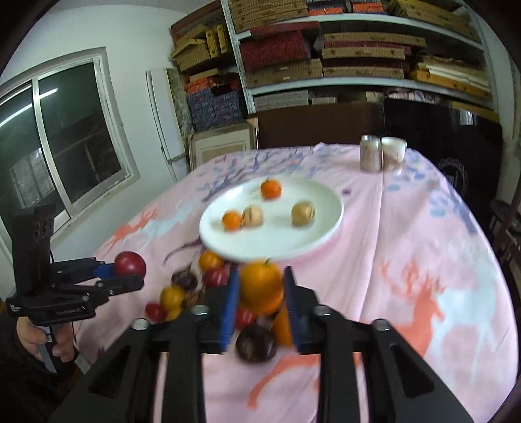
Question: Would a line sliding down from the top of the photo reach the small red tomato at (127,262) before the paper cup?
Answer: no

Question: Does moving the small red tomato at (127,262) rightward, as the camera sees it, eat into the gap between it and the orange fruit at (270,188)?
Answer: yes

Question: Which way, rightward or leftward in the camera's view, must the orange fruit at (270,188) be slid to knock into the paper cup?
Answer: rightward

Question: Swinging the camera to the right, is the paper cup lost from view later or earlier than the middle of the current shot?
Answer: later

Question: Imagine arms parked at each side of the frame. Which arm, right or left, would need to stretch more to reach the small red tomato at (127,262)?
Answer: right

